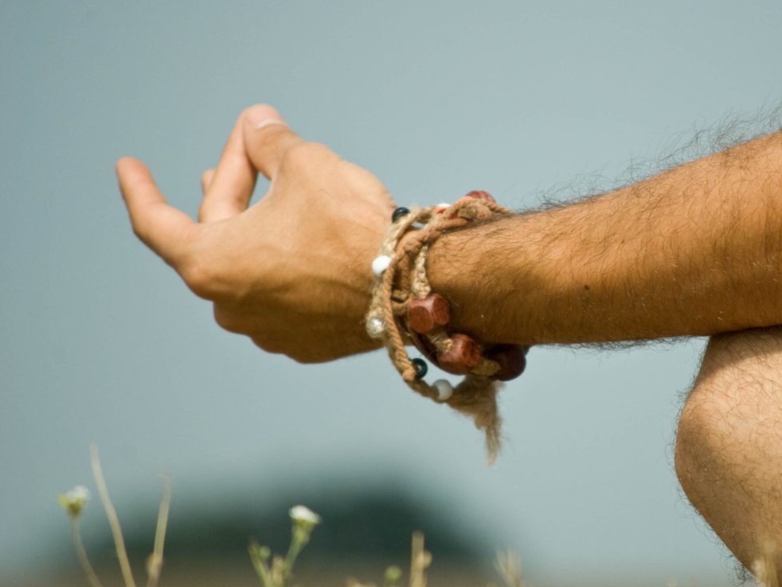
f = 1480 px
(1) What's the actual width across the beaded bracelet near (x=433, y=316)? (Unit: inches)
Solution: 3.1
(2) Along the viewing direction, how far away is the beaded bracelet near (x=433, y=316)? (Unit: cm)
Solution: 61.8
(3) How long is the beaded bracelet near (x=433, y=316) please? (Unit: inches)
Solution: 4.4
